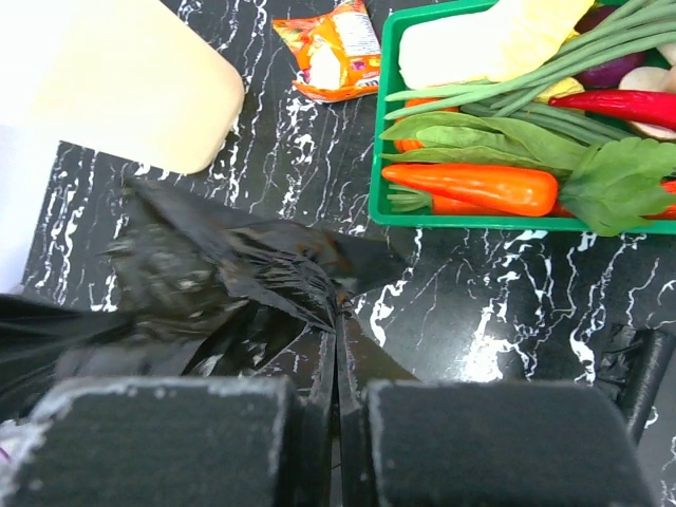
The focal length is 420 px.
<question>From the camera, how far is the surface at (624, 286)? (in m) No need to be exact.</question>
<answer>It's 0.42 m away.</answer>
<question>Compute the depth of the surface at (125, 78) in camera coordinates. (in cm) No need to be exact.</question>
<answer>The camera is 44 cm from the surface at (125, 78).</answer>
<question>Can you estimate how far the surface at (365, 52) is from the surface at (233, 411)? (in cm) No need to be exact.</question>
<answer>That's roughly 55 cm.</answer>
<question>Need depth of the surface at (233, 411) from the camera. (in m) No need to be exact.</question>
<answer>The camera is 0.04 m from the surface at (233, 411).</answer>
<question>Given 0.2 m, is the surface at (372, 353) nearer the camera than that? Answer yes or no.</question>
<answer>yes</answer>
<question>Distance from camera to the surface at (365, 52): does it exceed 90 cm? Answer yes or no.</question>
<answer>no</answer>
